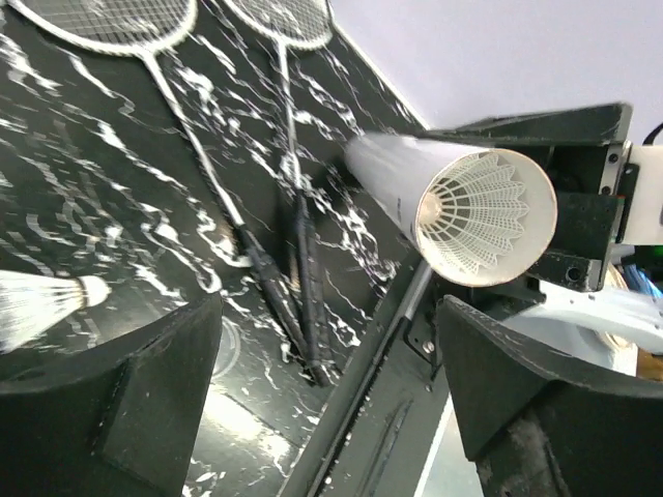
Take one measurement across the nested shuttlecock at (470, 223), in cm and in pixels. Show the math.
True size ≈ 5.8 cm
Edge pixels: (453, 267), (500, 154)
Size in pixels = sqrt((500 - 453)^2 + (267 - 154)^2) = 122 px
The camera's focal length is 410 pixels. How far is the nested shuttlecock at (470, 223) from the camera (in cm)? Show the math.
Distance from the camera = focal length * true size / size in pixels = 410 * 5.8 / 122 = 19.5 cm
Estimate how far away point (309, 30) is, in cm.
58.7
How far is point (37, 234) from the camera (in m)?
0.349
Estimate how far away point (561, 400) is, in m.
0.069
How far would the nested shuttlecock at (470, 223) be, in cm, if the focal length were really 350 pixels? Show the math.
Distance from the camera = focal length * true size / size in pixels = 350 * 5.8 / 122 = 16.6 cm
